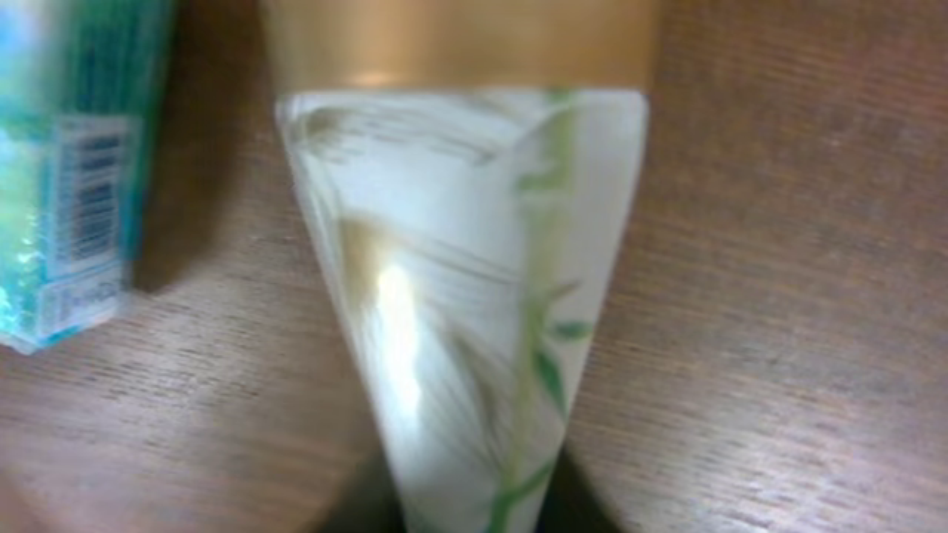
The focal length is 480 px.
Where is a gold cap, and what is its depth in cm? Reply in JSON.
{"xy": [347, 43], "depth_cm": 8.5}
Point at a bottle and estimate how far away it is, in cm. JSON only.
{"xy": [462, 104], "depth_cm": 7.7}
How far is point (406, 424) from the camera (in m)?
0.07
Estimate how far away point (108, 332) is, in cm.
12.4
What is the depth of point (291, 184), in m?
0.11
